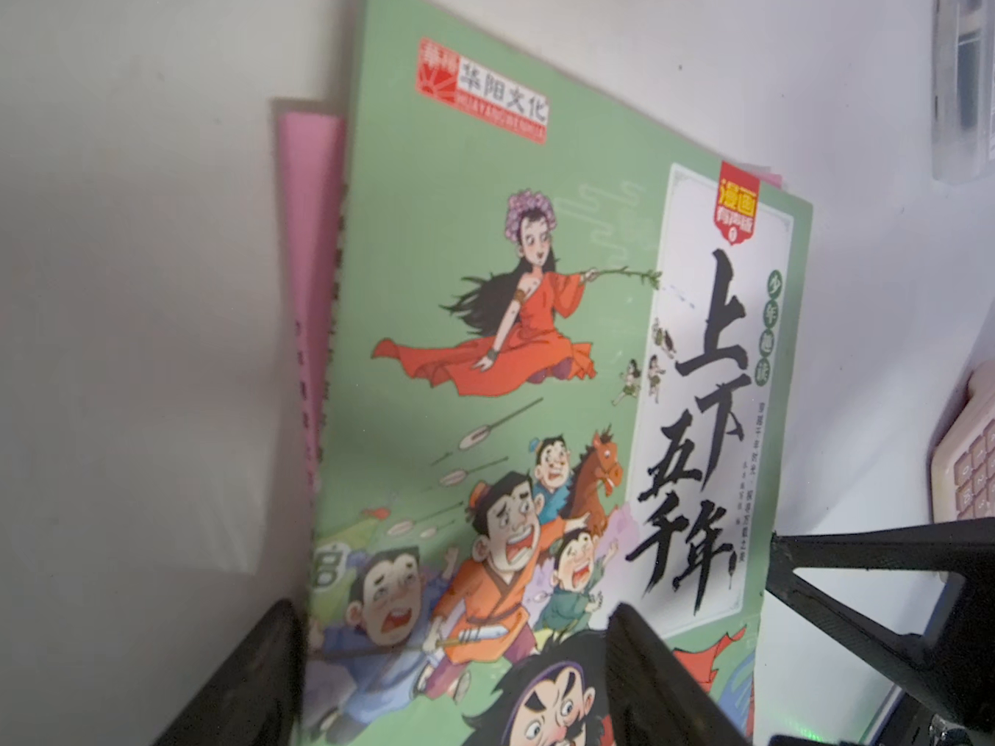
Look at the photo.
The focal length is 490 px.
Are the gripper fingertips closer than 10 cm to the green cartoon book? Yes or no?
yes
